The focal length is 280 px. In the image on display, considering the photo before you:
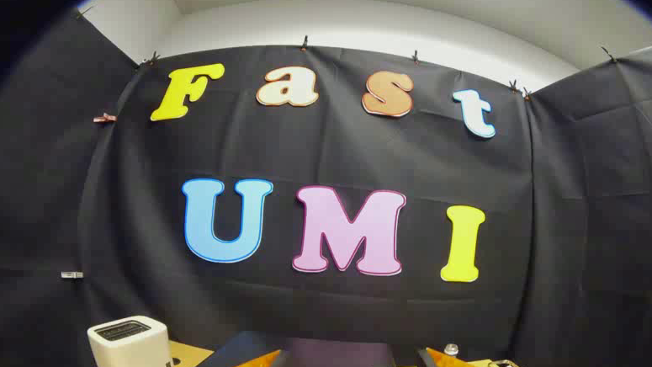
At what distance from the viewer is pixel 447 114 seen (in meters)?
1.040

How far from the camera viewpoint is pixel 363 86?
104.9cm

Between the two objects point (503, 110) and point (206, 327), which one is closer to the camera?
point (206, 327)

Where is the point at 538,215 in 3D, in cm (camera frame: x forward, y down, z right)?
(89.9, 9.9, 87.6)

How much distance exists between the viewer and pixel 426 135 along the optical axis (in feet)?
3.284

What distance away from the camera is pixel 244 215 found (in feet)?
2.880

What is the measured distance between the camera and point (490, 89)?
3.665 ft

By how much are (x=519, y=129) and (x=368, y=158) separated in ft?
2.583

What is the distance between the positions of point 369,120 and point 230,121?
51.2cm

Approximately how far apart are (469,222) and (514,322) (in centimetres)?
54.4

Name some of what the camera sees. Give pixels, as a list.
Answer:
- white boxy appliance (130, 350)

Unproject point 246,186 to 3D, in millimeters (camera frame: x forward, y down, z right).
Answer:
(905, 3, -265)

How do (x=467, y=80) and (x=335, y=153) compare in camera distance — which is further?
(x=467, y=80)

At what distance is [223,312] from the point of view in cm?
77.8

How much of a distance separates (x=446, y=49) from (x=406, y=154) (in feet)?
2.817

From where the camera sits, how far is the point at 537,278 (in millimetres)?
800

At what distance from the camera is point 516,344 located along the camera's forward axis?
74.5 cm
